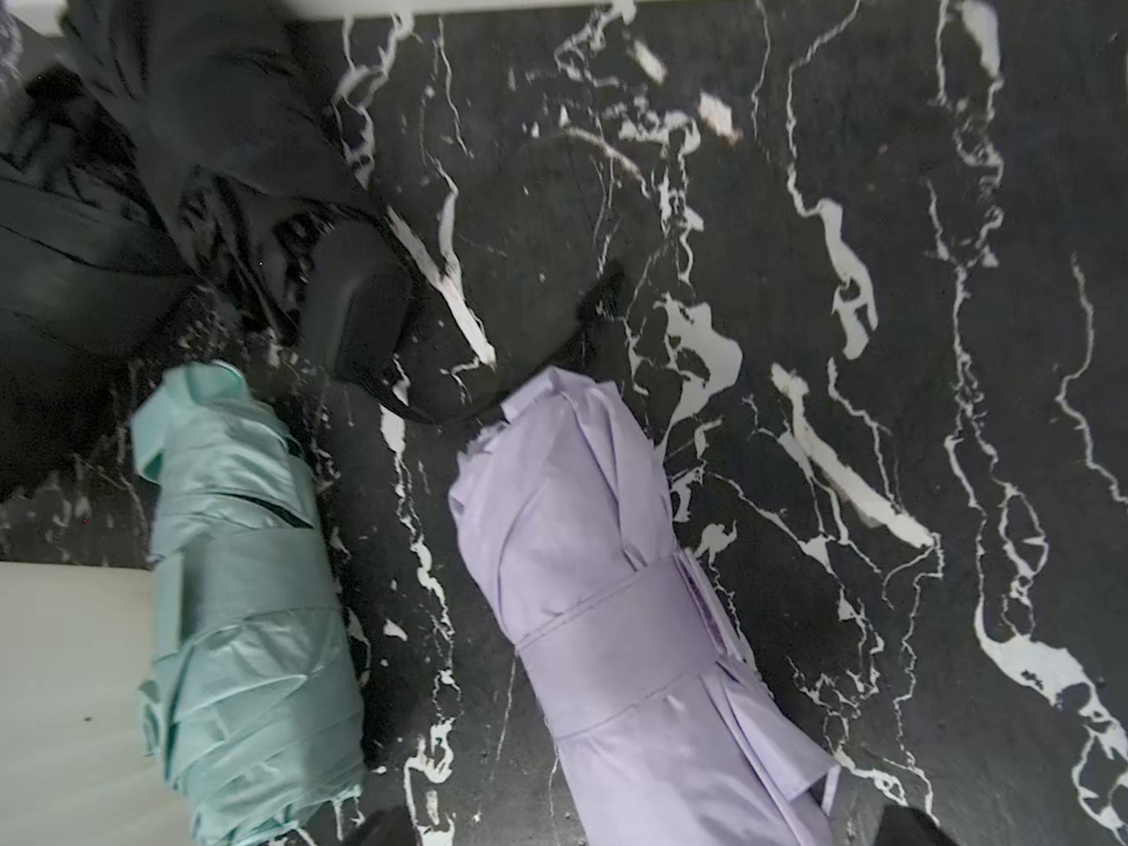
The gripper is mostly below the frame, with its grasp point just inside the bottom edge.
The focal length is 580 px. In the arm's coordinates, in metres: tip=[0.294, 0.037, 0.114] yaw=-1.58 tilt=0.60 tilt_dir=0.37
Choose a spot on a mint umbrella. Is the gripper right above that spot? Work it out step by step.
Mint umbrella: pixel (247, 629)
Where the gripper would land: (705, 739)
Offset right in the picture ≈ -0.153 m
Offset up in the picture ≈ 0.022 m
Picture right, in the arm's axes = (cos(yaw), sin(yaw)) = (cos(-1.58), sin(-1.58)) = (-0.009, -1.000)
Picture up, in the arm's axes = (-sin(yaw), cos(yaw)) = (1.000, -0.009)
Move = offset right × picture right + offset up × picture up = -0.153 × (-0.009, -1.000) + 0.022 × (1.000, -0.009) = (0.023, 0.153) m
Goal = tip + move = (0.294, 0.037) + (0.023, 0.153) = (0.317, 0.190) m
Distance to move = √(0.023² + 0.153²) = 0.155 m
Lined up (within 0.02 m)? 0.155 ≥ 0.02, so no
